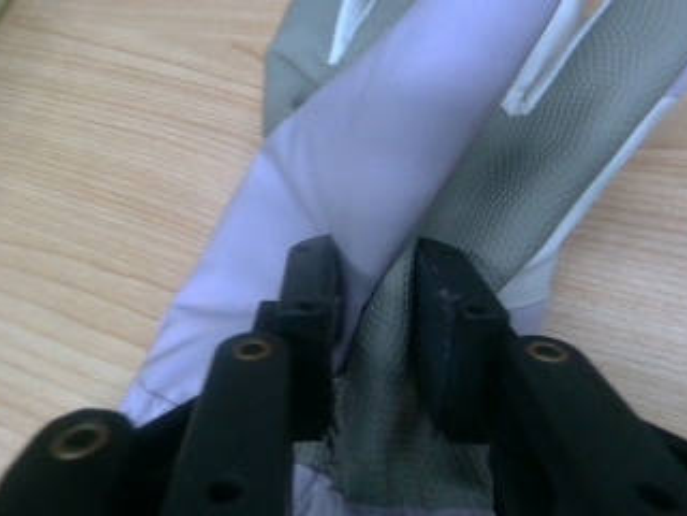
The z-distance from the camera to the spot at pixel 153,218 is 16 cm.
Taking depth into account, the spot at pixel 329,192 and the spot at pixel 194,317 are 5 cm apart.
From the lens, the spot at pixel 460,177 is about 11 cm away.
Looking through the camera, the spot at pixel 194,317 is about 12 cm away.
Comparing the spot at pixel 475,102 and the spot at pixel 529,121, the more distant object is the spot at pixel 529,121.
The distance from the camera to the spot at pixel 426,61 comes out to 8 cm.
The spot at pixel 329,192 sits 10 cm from the camera.
